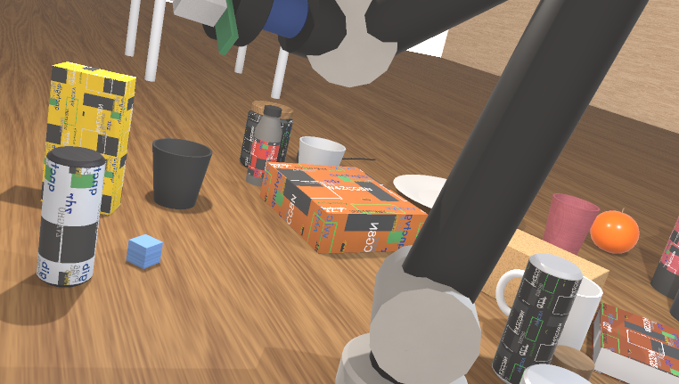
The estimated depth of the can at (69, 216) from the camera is 57.2 cm.
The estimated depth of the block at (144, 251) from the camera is 66.5 cm.
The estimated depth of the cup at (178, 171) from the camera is 82.5 cm.
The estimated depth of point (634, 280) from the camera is 101.6 cm.
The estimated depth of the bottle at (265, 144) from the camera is 100.6 cm.
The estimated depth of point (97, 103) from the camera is 73.6 cm.
